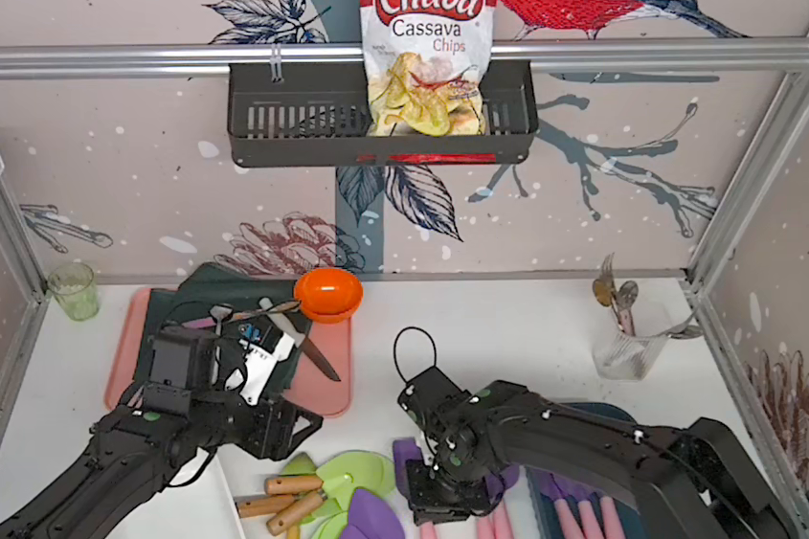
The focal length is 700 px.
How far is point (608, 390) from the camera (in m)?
1.077
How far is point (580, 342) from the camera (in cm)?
114.4
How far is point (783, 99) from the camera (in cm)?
99.8
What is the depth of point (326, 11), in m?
0.939
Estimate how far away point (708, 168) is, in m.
1.144
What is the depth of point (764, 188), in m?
1.093
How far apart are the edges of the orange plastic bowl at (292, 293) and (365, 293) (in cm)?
11.9
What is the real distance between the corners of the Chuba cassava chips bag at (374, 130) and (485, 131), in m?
0.142
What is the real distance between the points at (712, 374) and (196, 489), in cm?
83.2
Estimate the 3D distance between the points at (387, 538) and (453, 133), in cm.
53.3
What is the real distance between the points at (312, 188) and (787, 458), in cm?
84.2
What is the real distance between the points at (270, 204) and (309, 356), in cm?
27.1
